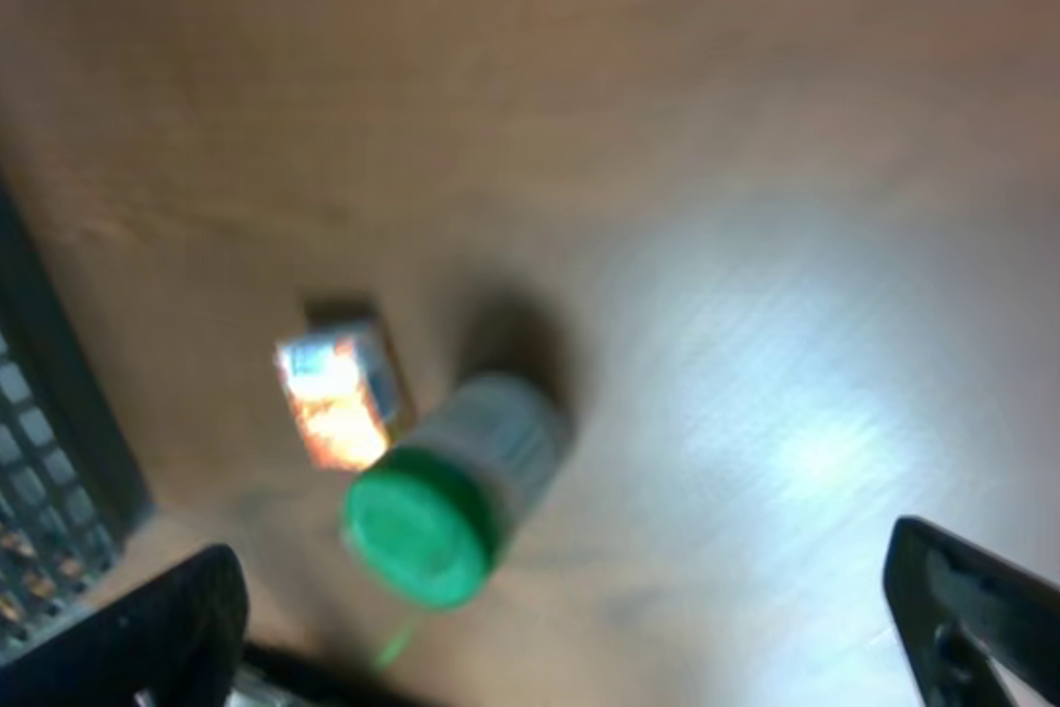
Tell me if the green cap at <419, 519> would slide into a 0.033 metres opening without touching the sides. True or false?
False
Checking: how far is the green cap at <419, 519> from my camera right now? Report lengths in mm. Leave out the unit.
248
